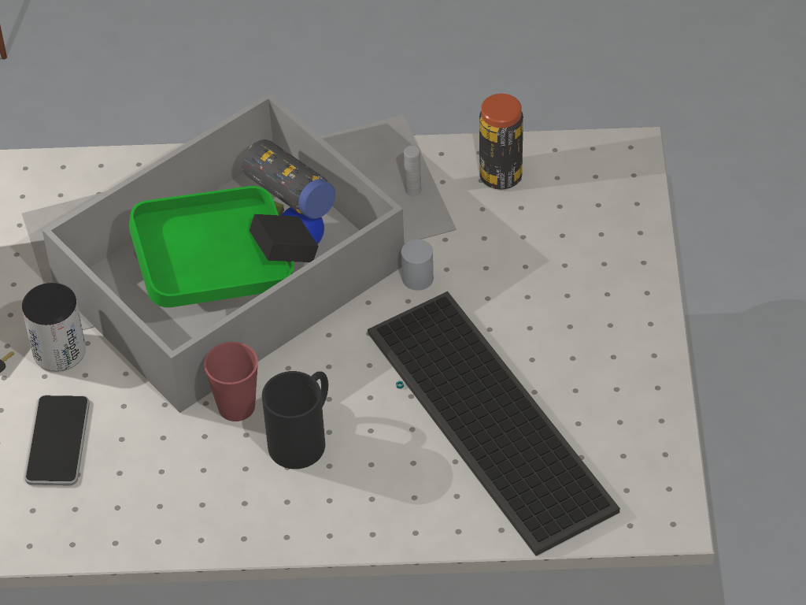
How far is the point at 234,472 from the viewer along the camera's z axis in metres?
3.265

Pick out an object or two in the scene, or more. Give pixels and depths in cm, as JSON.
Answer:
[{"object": "tray", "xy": [204, 246], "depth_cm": 339.2}, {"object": "cylinder", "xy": [412, 170], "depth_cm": 352.6}]

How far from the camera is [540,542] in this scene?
3164mm

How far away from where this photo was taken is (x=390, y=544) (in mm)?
3185

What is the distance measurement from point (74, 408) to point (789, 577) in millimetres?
1340

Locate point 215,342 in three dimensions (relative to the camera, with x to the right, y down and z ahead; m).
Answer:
(-0.252, 0.053, 3.283)

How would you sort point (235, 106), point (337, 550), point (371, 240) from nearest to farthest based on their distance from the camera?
point (337, 550), point (371, 240), point (235, 106)

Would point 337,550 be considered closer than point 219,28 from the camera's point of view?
Yes

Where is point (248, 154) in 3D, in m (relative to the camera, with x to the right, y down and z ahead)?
(-0.221, -0.212, 3.495)

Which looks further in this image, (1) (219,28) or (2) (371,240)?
(1) (219,28)

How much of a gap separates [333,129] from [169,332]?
4.513 feet

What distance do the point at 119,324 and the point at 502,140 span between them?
608 mm

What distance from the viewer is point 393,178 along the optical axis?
141.45 inches

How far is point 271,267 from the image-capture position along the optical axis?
3391mm

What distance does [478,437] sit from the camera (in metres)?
3.270

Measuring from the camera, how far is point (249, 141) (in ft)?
11.702

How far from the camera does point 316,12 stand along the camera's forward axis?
493.4cm

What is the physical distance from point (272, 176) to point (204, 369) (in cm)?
31.9
